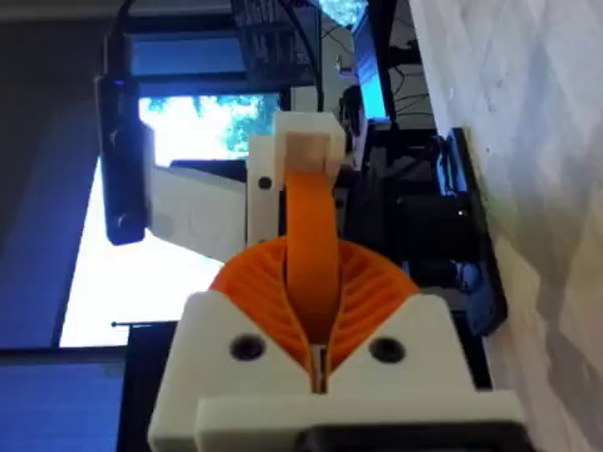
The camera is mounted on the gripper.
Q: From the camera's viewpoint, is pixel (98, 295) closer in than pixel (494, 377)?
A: no
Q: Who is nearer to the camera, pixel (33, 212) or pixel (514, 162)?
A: pixel (514, 162)
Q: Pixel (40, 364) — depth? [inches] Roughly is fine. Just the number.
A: 83
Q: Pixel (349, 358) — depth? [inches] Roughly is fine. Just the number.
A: 4
